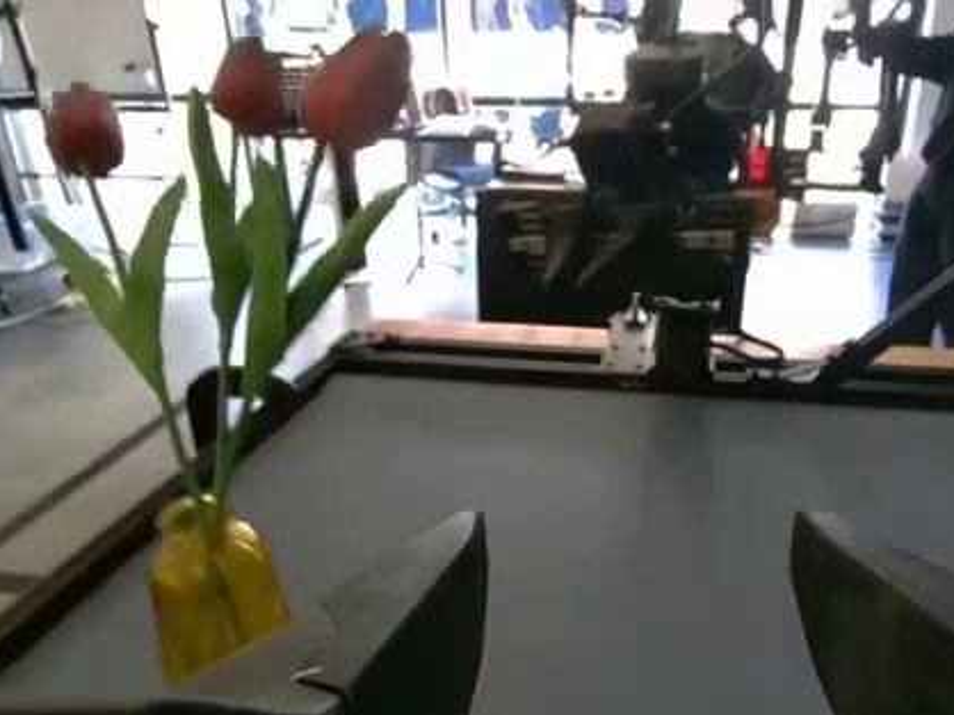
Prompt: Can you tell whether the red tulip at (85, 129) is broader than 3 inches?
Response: No.

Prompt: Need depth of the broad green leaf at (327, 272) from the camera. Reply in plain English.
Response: The broad green leaf at (327, 272) sits about 11.8 inches away.

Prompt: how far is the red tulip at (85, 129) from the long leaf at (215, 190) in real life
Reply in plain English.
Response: roughly 3.1 inches

